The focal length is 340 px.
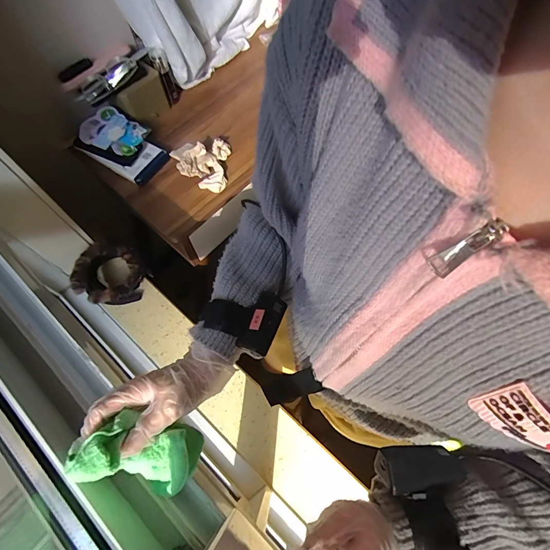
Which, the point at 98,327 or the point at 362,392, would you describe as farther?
the point at 98,327

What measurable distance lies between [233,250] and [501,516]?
345 mm

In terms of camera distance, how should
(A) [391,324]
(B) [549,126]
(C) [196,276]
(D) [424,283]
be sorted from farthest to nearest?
(C) [196,276]
(A) [391,324]
(D) [424,283]
(B) [549,126]

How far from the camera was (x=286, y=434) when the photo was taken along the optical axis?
2.369ft

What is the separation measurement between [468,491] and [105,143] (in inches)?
36.49

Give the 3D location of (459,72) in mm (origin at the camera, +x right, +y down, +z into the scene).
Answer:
(73, -80, 133)

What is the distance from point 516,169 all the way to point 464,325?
83 millimetres

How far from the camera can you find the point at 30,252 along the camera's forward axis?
0.725 metres

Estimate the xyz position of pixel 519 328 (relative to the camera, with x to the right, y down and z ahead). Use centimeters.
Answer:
(12.1, 2.7, 16.6)

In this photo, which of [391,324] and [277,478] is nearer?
[391,324]

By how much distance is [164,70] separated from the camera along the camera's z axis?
0.890 metres

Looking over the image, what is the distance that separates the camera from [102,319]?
2.755 ft

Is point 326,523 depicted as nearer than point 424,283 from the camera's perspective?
No

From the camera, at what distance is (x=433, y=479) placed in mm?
291

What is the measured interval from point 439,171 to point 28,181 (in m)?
0.734

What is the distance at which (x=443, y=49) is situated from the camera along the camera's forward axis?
0.134 meters

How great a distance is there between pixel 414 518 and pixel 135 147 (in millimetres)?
862

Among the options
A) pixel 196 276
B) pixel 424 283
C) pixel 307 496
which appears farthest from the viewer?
pixel 196 276

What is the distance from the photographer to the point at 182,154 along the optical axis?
828mm

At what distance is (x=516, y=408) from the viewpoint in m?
0.181

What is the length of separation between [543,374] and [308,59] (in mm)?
221

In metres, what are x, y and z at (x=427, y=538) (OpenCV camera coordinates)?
(0.121, 0.209, 0.266)

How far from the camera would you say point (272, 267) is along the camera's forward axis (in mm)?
391
